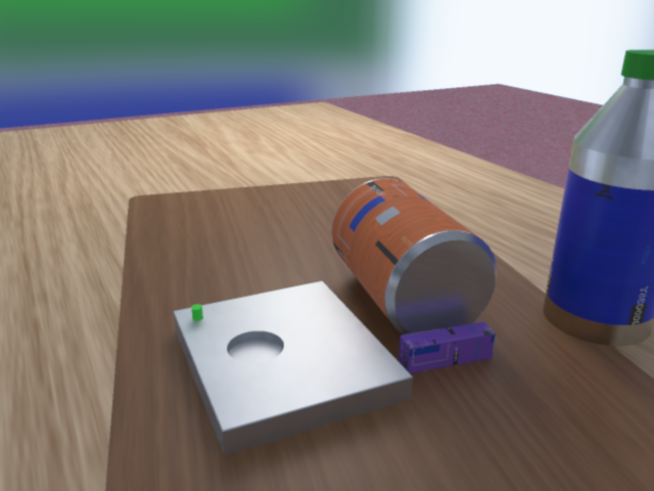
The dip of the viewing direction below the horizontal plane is 24 deg.
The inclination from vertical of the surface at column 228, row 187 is 89 deg.
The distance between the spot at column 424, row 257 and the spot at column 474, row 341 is 5.7 cm.
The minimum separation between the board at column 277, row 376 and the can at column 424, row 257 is 1.4 cm.
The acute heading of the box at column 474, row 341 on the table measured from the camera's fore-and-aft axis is 73 deg.
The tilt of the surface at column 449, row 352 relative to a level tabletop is 90 deg.
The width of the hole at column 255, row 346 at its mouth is 3.3 cm.
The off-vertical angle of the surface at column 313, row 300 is 90 deg.
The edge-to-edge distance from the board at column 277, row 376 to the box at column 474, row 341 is 1.0 cm.
